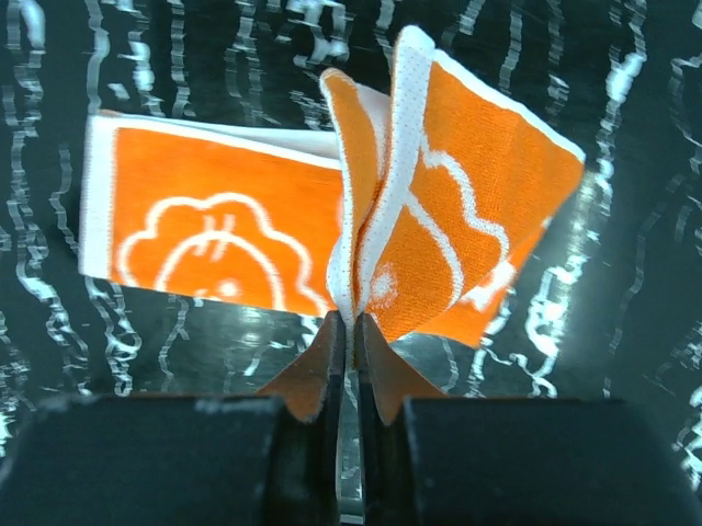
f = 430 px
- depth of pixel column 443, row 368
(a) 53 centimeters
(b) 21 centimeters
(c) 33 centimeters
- c
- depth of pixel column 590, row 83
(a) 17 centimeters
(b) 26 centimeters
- b
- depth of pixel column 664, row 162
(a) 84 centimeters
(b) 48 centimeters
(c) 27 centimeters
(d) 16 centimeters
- c
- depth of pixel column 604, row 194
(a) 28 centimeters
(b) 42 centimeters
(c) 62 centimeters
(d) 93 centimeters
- a
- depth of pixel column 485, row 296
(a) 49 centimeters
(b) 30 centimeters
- b
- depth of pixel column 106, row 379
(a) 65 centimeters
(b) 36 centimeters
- b
